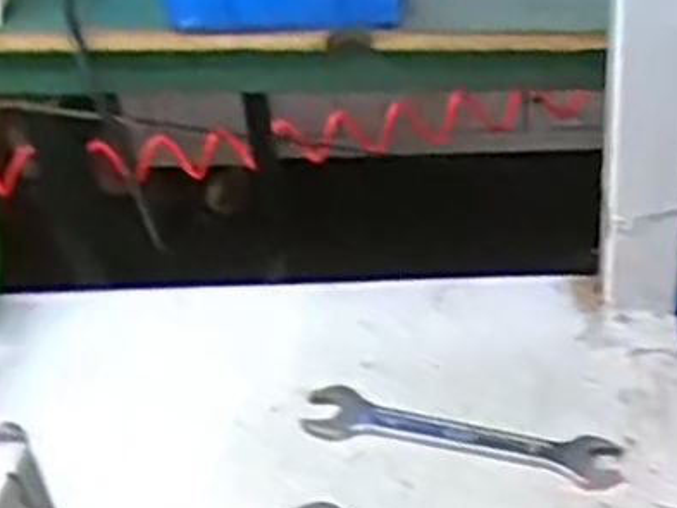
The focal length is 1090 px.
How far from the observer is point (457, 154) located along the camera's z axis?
1.996 m

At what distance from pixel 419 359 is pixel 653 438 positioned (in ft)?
0.454

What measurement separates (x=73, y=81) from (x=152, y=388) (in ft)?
0.607

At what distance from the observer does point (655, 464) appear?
1.675ft

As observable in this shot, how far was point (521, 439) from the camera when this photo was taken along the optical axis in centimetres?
52.3

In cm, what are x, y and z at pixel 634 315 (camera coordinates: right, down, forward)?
(16.8, 3.5, 60.5)

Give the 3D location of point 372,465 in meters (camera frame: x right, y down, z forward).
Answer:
(0.017, 0.104, 0.534)

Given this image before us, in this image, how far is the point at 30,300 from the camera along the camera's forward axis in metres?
0.703

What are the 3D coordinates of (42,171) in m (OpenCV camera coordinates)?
(-0.470, -0.131, 1.857)

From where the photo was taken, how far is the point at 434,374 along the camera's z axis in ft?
1.935

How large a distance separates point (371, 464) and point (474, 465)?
0.051 meters

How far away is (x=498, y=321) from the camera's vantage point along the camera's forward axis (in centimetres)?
61.8

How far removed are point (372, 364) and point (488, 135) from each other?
4.509 feet

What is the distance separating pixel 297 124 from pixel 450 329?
1211mm

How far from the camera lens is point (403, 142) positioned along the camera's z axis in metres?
1.852

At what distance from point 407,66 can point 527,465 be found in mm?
274

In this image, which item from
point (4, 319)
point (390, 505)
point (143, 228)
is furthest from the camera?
point (143, 228)

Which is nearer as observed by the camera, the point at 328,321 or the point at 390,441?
the point at 390,441

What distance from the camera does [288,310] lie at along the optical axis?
0.643 m

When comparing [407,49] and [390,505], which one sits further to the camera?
[407,49]

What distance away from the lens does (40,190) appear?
188.9 cm

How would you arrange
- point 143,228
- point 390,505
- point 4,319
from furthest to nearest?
point 143,228 → point 4,319 → point 390,505
